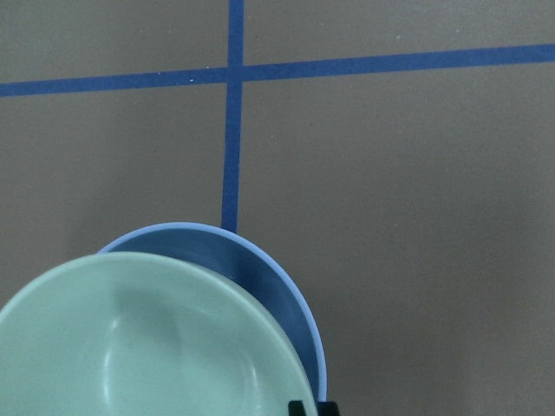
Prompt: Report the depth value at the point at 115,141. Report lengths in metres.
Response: About 0.265 m.

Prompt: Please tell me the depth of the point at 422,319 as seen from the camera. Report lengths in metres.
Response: About 0.217 m.

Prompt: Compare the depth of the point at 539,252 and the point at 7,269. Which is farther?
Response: The point at 7,269 is farther.

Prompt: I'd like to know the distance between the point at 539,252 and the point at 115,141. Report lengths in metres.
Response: They're about 0.260 m apart.

